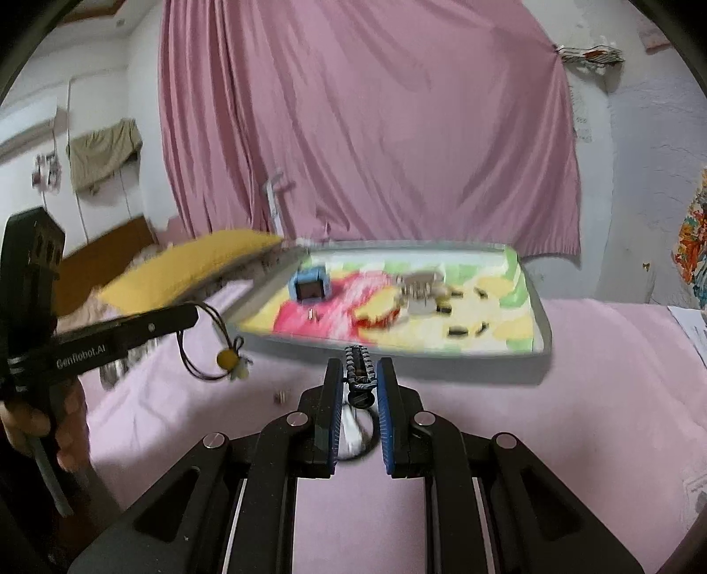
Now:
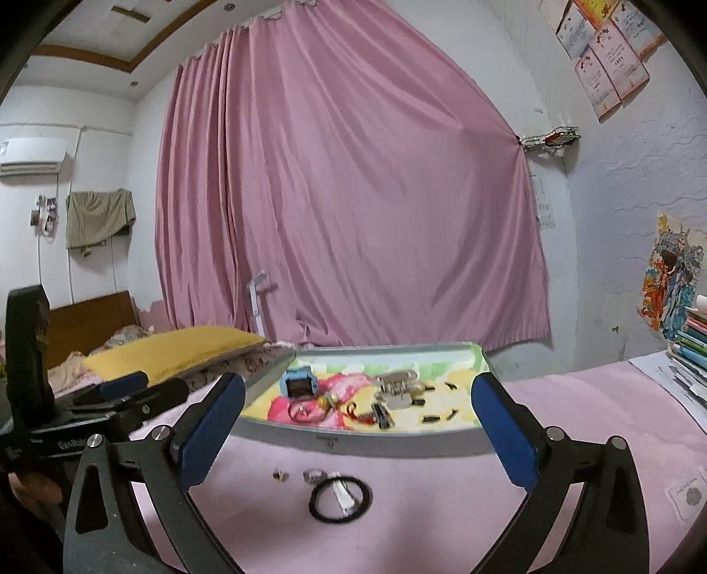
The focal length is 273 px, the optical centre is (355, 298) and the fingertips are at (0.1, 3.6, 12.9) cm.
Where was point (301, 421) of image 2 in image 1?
[309, 330]
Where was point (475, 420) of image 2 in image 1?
[509, 340]
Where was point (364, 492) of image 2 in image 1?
[375, 423]
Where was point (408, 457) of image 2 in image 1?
[431, 378]
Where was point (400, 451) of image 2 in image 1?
[422, 372]
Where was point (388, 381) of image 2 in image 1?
[410, 282]
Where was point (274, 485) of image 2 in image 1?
[274, 412]
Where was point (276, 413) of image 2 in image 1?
[283, 321]
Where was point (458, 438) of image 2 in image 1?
[488, 366]
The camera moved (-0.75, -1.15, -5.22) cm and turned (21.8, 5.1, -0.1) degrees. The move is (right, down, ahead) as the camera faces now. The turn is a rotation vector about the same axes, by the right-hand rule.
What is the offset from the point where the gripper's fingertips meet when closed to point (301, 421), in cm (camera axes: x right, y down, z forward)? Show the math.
Same point in image 1: (309, 330)
Lens distortion: too large to triangulate
Depth ≈ 31.6 cm
Right of the camera ≈ -6.8 cm
Down from the camera ≈ 15.6 cm
Offset = (right, down, depth) - fingertips = (-6.8, 15.6, 31.6) - (0.1, 3.6, 12.9) = (-6.9, 12.0, 18.7) cm
If I closed now, would that point be between the fingertips? no
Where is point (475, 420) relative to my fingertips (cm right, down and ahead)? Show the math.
Same point in image 1: (509, 340)
Lens distortion: too large to triangulate
Depth ≈ 26.5 cm
Right of the camera ≈ 13.7 cm
Down from the camera ≈ 13.8 cm
Offset = (right, down, depth) - fingertips = (13.7, 13.8, 26.5) - (0.1, 3.6, 12.9) = (13.6, 10.2, 13.6) cm
If I closed now, would that point be between the fingertips? no
